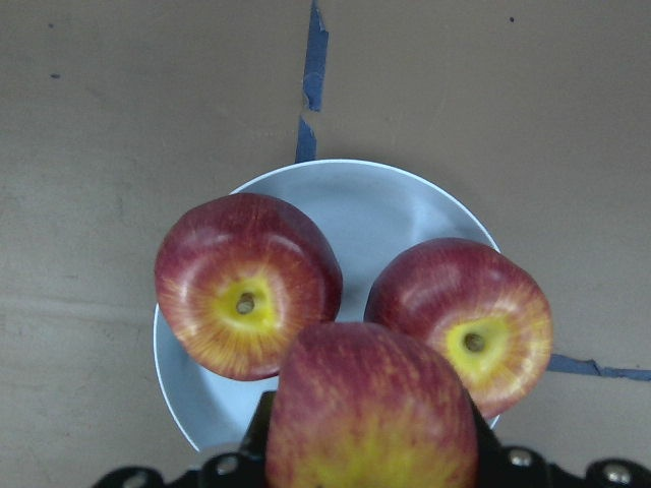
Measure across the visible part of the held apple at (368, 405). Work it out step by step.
Physical span: about 5.0 cm
Edges: (274, 405), (470, 405)
Span in pixels = 470 - 274 = 196 px
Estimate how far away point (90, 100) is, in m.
0.236
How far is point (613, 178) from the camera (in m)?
0.246
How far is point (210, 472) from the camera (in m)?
0.105
